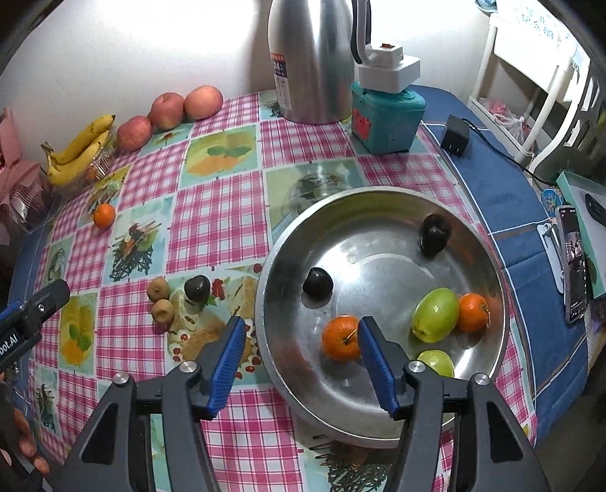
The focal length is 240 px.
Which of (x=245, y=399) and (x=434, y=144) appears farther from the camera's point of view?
(x=434, y=144)

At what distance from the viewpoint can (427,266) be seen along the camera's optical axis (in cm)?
21.7

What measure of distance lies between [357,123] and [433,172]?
0.404 ft

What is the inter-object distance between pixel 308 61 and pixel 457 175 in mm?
256

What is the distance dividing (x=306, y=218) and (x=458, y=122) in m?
0.306

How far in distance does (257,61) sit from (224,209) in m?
0.330

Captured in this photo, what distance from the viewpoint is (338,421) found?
13.9 centimetres

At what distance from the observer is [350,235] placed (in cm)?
23.5

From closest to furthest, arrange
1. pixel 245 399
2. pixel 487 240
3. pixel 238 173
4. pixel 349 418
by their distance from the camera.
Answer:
1. pixel 349 418
2. pixel 245 399
3. pixel 487 240
4. pixel 238 173

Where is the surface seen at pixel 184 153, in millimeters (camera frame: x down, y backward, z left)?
(-150, -325, 187)

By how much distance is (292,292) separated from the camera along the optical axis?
20.8 centimetres

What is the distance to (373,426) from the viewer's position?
139 mm

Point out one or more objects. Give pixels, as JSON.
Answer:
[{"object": "counter", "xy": [505, 212]}]

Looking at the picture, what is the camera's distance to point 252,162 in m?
0.298

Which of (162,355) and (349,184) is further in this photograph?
(349,184)

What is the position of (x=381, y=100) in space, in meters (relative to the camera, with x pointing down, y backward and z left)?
(-0.166, -0.221, -0.088)

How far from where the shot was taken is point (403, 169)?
0.280 m

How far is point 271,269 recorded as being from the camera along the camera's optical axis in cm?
19.3
